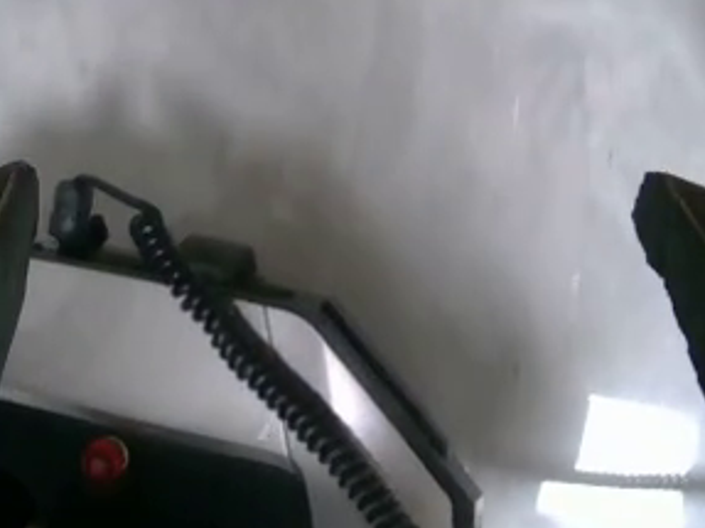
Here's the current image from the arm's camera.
- Could you estimate how far the spot at pixel [445, 182] is from the camera?
a) 2.224 m b) 0.996 m c) 0.667 m d) 1.488 m
- c) 0.667 m
- How far away from the viewer does the spot at pixel [666, 67] sit?
a) 1.024 m b) 0.629 m
- b) 0.629 m
- How far away from the viewer does the spot at pixel [67, 148] sit?
a) 1.188 m b) 0.719 m
- b) 0.719 m
- Not the pixel distance, the real one: how far is the spot at pixel [556, 185] from the spot at pixel [151, 25]?
a) 0.208 m b) 0.117 m c) 0.371 m
- c) 0.371 m
